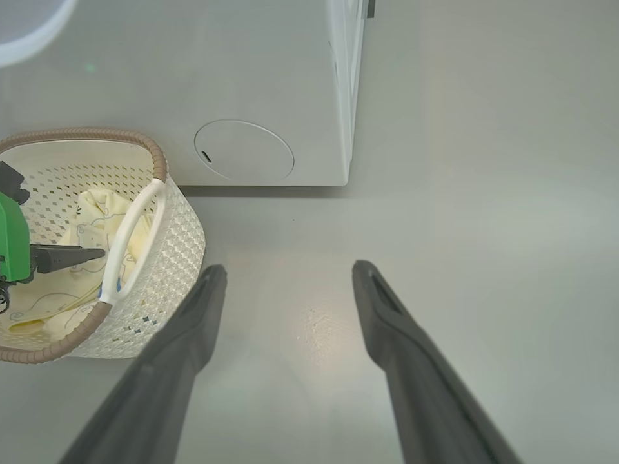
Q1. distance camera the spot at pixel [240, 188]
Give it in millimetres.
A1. The spot at pixel [240, 188] sits about 427 mm away.

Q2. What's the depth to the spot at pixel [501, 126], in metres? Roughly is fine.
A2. Maybe 0.41 m.

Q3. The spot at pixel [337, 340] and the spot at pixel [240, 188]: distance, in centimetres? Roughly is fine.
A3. Roughly 23 cm in a straight line.

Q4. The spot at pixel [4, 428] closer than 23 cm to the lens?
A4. no

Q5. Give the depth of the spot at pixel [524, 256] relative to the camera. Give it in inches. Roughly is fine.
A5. The camera is 13 in from the spot at pixel [524, 256].

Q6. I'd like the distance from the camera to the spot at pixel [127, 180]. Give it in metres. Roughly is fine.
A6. Close to 0.38 m.

